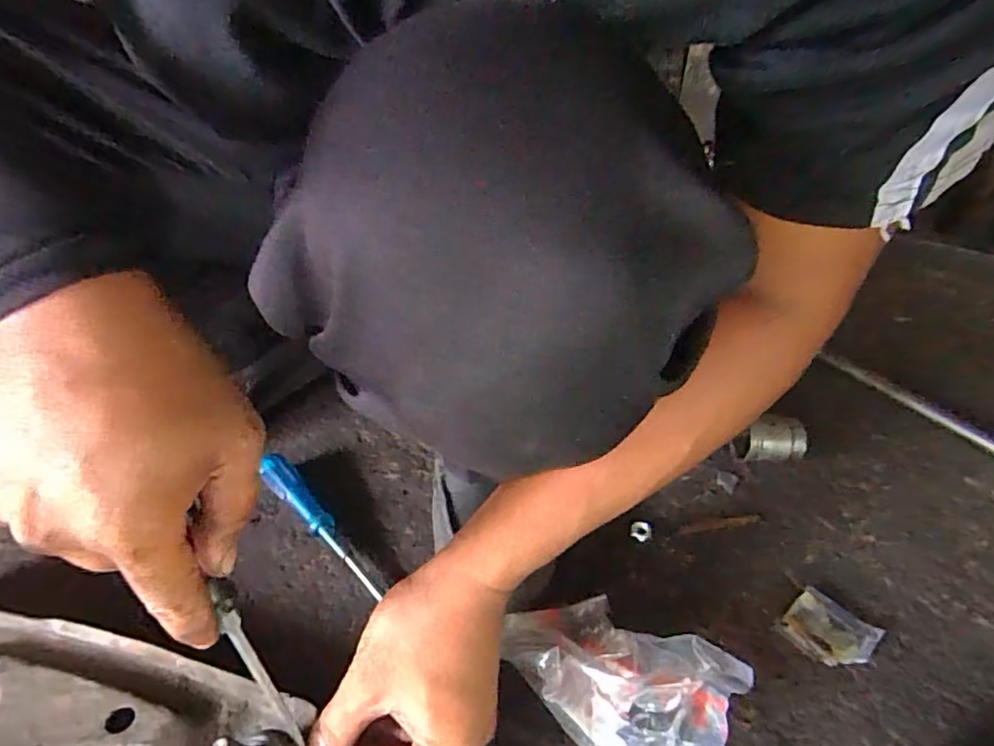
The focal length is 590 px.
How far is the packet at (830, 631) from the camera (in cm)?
45.1
